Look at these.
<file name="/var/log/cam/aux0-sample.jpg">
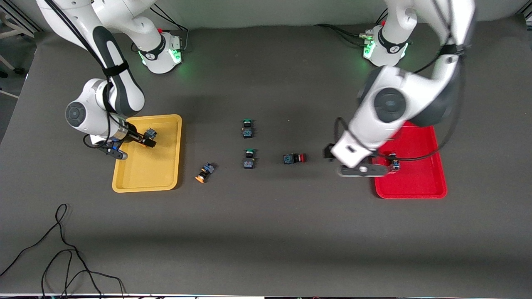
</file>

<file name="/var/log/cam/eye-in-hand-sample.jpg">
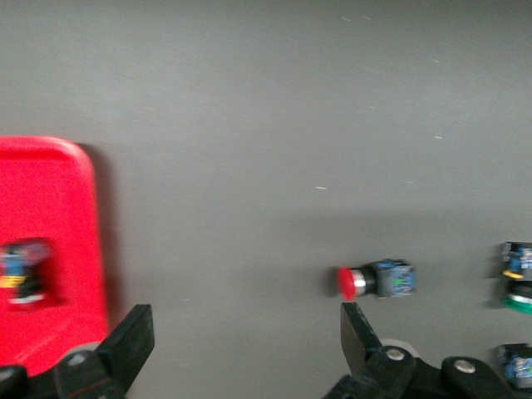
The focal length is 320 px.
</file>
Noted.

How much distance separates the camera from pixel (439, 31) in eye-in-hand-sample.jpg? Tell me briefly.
It's about 34.9 cm away.
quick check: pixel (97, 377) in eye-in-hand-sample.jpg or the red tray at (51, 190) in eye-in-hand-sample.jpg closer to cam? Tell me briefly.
Pixel (97, 377) in eye-in-hand-sample.jpg sits closer.
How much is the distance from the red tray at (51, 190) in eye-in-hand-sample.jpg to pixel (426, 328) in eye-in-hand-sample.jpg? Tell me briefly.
My estimate is 47.8 cm.
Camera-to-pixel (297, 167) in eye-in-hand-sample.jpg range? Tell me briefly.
Roughly 36.8 cm from the viewpoint.
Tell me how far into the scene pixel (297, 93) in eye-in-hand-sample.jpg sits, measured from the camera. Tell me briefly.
About 35.6 cm.
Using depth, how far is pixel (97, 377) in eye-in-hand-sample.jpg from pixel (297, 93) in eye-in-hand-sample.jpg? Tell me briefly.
approx 32.5 cm
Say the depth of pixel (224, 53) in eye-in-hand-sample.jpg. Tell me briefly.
Maybe 34.7 cm.
